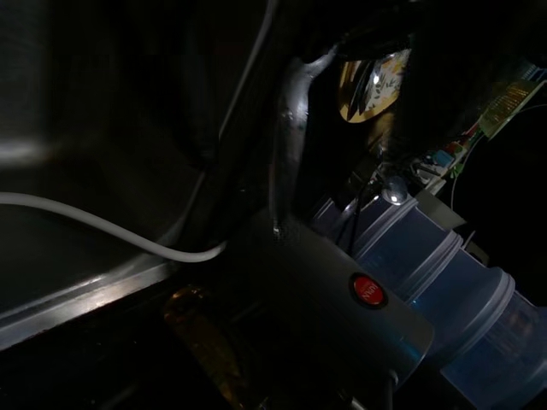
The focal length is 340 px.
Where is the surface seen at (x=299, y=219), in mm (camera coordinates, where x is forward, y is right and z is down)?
(436, 34, 12)

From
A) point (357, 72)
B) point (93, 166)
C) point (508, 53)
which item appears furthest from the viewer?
point (93, 166)

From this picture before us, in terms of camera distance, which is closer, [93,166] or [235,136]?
[235,136]

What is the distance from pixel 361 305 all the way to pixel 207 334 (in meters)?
0.194

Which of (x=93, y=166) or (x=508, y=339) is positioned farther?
(x=508, y=339)

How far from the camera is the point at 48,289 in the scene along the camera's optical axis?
1.030 ft

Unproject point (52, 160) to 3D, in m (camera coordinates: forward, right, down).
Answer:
(0.400, -0.262, -0.060)

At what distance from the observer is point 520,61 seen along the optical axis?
0.064m

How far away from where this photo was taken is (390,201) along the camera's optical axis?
22.58 inches

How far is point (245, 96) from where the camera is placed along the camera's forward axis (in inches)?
11.89

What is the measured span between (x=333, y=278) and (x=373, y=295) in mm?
49

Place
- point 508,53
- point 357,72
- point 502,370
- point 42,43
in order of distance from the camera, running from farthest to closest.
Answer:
point 502,370, point 42,43, point 357,72, point 508,53

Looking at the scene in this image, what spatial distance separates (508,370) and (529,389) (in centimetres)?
3.1

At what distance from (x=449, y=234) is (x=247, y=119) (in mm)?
441

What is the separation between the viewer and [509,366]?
50.3 cm

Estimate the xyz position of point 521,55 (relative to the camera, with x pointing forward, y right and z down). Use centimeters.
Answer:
(6.4, 4.7, -3.0)

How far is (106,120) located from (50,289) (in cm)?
20.0

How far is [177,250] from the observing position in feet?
1.329

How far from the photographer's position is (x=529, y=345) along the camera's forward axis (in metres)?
0.502

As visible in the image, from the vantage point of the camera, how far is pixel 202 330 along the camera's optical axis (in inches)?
16.74

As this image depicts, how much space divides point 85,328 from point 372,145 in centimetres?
38.1

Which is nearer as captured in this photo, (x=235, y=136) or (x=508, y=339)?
(x=235, y=136)

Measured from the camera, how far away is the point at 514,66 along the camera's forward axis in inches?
2.56
